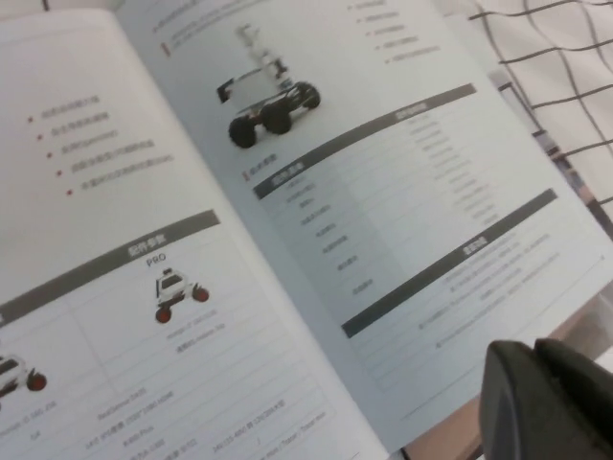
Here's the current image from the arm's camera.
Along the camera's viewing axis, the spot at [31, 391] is 27.2 centimetres out.
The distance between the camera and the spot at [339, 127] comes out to 37.3 centimetres.
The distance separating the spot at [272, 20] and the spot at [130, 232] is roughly 17.6 centimetres.
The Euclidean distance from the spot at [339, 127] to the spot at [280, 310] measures 12.6 centimetres.
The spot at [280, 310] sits 32.7 centimetres from the camera.
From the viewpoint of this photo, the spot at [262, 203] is 34.6 centimetres away.
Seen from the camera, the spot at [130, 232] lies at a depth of 31.8 centimetres.
